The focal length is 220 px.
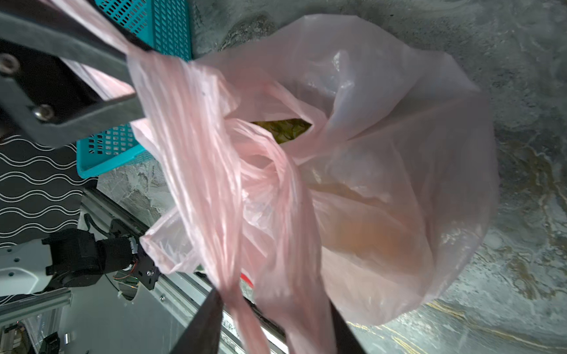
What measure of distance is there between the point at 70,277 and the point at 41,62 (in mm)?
400

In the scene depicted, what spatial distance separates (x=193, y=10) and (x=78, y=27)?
1.463 feet

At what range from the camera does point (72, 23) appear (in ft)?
0.249

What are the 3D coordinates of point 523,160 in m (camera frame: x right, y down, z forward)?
(0.209, -0.013, 0.207)

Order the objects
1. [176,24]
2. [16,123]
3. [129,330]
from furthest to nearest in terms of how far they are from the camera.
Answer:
1. [129,330]
2. [176,24]
3. [16,123]

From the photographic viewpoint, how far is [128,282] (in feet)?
1.464

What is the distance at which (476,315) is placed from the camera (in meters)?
0.214

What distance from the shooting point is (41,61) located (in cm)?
9.1

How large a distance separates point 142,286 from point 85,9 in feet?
1.667

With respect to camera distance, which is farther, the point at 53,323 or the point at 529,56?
the point at 53,323

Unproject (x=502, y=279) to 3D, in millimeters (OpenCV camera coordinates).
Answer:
(191, 84, 209)

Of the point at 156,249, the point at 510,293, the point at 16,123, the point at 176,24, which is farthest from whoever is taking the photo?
the point at 176,24

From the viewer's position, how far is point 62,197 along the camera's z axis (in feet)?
1.855

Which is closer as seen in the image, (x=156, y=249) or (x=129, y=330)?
(x=156, y=249)

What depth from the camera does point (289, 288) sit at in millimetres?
75

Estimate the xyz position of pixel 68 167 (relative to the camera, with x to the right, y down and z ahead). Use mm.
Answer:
(-588, -23, 562)

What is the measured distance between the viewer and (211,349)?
0.061 m

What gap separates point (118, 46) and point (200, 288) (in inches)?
14.92

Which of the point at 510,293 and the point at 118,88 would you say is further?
the point at 510,293

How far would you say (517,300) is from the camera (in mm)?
204

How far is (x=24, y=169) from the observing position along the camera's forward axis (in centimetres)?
49.0

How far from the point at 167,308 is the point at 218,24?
0.500 metres

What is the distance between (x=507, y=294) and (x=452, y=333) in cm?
5.7
